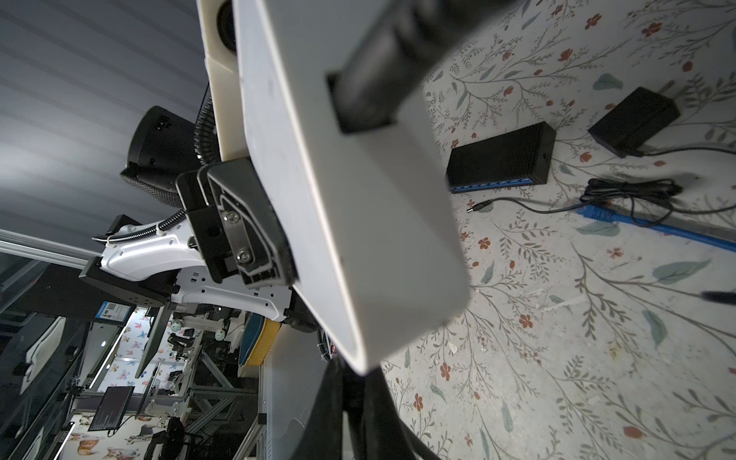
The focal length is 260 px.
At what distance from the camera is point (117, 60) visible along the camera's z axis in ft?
1.763

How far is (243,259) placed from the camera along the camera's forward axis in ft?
0.451

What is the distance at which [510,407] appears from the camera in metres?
0.270

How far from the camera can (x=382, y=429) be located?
0.202 ft

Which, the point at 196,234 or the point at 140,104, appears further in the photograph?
the point at 140,104

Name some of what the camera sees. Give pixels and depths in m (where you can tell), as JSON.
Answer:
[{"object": "black adapter", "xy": [633, 121], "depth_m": 0.239}, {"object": "blue cable", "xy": [597, 213]}]

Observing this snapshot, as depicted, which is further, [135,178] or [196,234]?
[135,178]

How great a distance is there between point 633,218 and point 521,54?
0.310m

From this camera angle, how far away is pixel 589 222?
0.264 metres

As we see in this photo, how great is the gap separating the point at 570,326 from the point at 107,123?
882mm

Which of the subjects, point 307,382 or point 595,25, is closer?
point 595,25

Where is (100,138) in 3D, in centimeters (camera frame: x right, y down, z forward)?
(-57.5, -18.2, 58.4)

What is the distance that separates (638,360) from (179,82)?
2.724ft

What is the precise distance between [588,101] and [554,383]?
294mm

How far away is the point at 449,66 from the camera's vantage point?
56.1 cm

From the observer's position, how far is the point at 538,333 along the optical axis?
27.0 centimetres

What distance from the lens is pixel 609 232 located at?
248mm

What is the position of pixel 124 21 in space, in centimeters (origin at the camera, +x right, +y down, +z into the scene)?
(-46.1, -38.2, 51.6)
